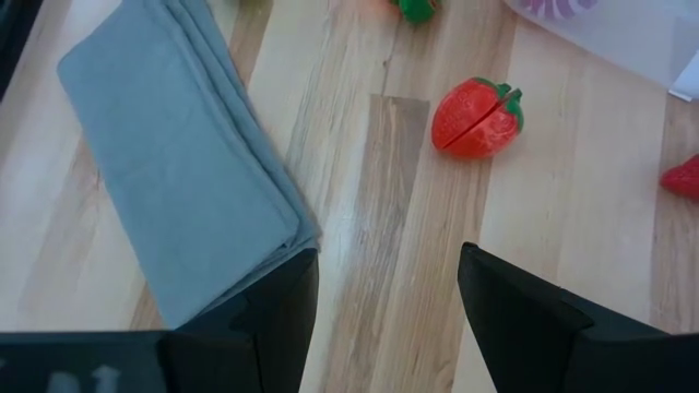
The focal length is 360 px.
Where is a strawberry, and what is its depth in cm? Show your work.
Pixel: (478, 116)
Edge pixels: (433, 118), (522, 118)
Apparent span = 522 - 433 = 89 px
Actual span ≈ 4.7 cm
Depth = focal length × actual span / apparent span = 360 × 4.7 / 89 = 19.0 cm
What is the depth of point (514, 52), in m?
0.22
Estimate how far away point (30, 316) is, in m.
0.25
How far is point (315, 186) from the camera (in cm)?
23.2
